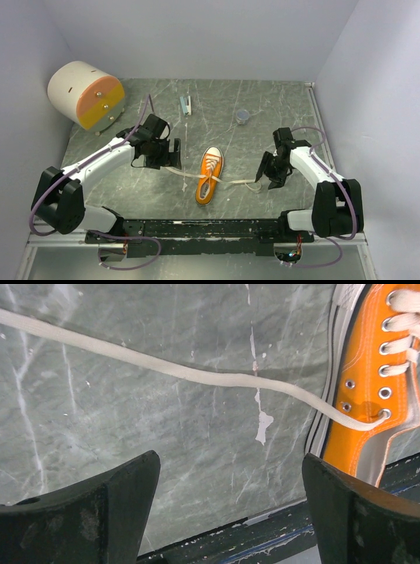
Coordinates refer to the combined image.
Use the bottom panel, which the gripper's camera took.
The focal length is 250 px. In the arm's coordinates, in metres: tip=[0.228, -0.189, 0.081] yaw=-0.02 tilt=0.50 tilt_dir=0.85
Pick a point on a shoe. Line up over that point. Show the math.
Shoe: at (372, 395)
Spot straight below the gripper: (203, 404)
Offset right in the image ~ 0.128 m
Offset up in the image ~ 0.012 m
Image right, in the arm's axes = (cos(yaw), sin(yaw)) = (cos(-0.02), sin(-0.02)) = (1.000, -0.020)
Image up, in the arm's axes = (-sin(yaw), cos(yaw)) = (0.020, 1.000)
Move = offset right * image right + offset up * image up = 0.128 * (1.000, -0.020) + 0.012 * (0.020, 1.000) = (0.128, 0.009) m
New position = tip + move = (0.228, -0.189) + (0.128, 0.009) = (0.356, -0.180) m
Distance to move = sqrt(0.128**2 + 0.009**2) = 0.128 m
Lined up before the move (within 0.02 m)? 0.128 >= 0.02, so no
